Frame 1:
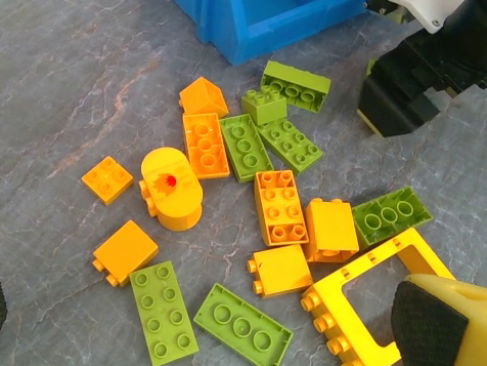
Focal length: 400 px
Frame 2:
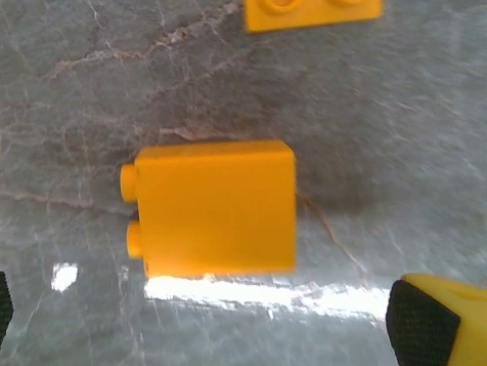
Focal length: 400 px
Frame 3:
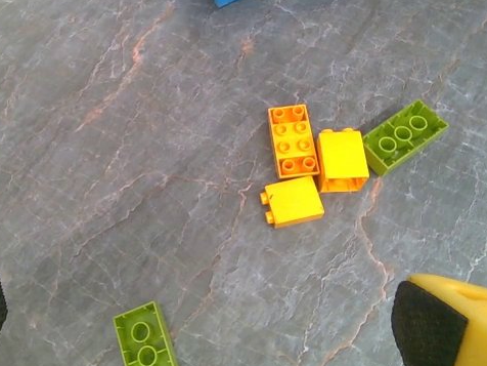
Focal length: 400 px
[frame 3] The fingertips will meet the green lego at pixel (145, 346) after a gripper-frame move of 1 inch left, 7 inches down and 5 inches forward.
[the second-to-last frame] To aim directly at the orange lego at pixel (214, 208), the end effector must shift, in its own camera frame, up.
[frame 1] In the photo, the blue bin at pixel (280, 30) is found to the right of the gripper.
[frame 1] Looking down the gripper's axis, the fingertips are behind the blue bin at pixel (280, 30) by 14 inches.
